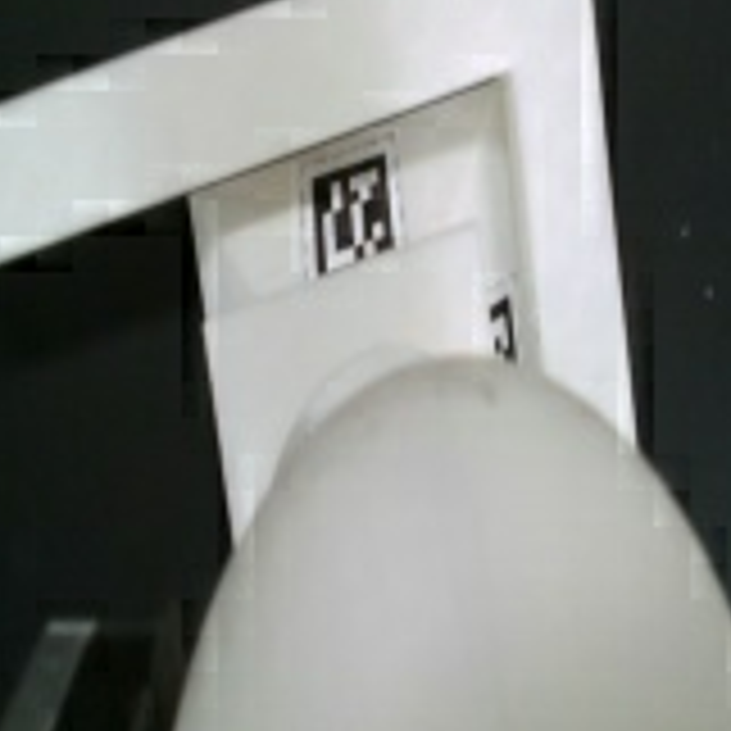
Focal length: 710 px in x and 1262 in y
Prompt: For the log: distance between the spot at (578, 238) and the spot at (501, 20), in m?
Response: 0.035

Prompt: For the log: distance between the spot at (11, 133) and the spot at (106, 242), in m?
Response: 0.036

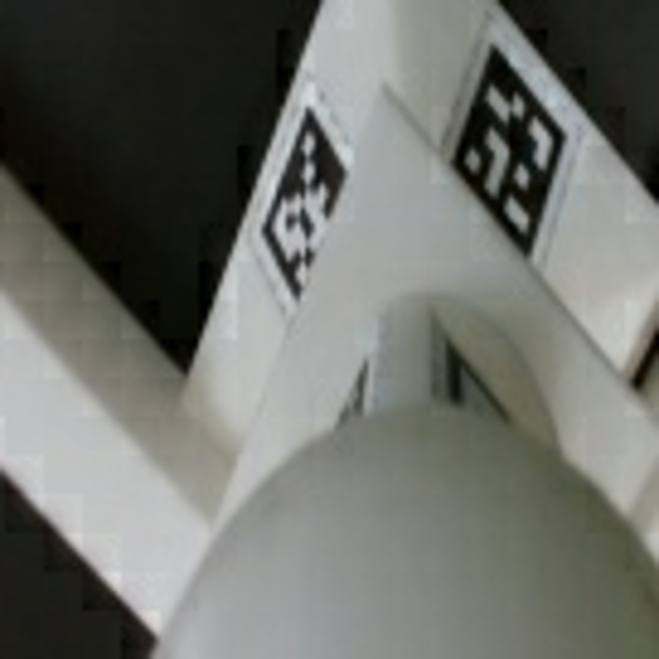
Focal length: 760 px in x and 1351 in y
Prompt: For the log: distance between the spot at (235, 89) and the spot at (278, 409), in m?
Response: 0.069

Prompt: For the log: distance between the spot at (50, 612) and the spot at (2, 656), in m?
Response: 0.017

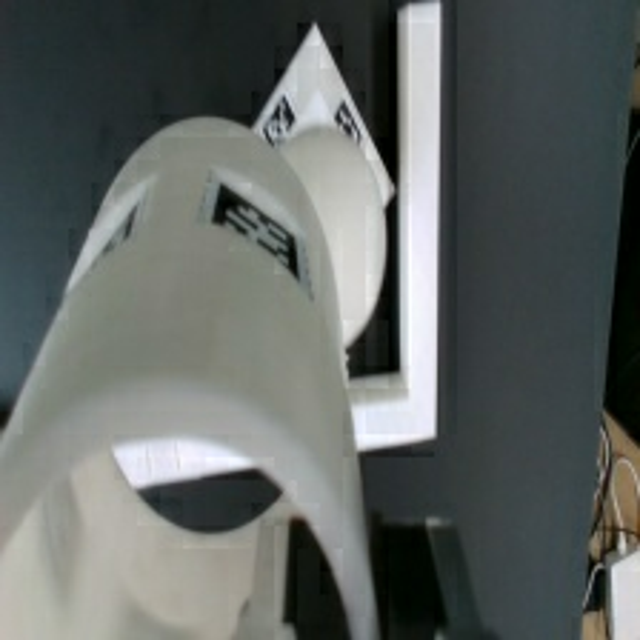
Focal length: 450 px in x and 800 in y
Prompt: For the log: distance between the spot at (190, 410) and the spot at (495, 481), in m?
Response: 0.360

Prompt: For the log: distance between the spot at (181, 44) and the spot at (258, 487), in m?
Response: 0.194

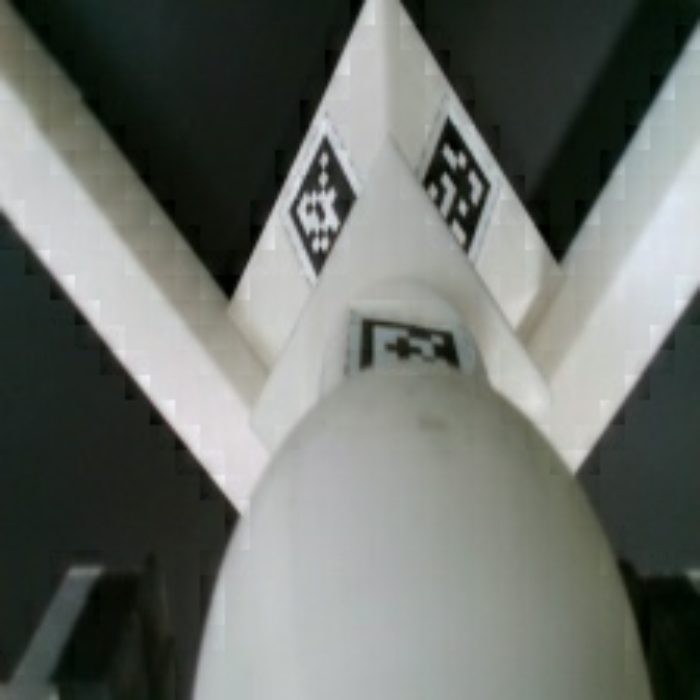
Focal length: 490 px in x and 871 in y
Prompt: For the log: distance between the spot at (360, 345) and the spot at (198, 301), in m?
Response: 0.091

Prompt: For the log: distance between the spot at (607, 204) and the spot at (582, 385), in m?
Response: 0.040

